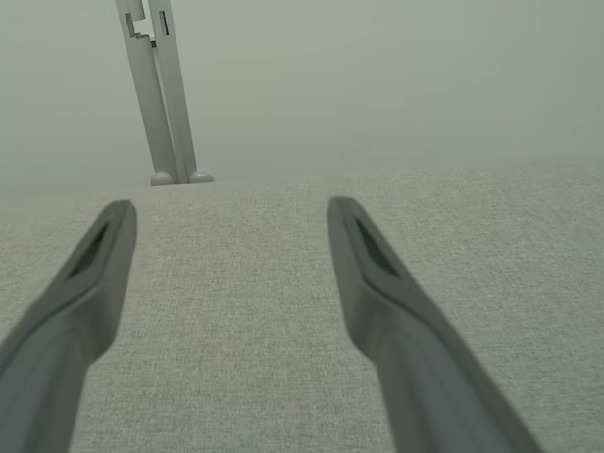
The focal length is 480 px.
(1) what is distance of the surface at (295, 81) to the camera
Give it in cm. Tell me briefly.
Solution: The surface at (295, 81) lies at roughly 71.1 cm from the camera.
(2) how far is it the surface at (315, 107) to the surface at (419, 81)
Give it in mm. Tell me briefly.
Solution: The surface at (315, 107) and the surface at (419, 81) sit about 151 mm from each other.
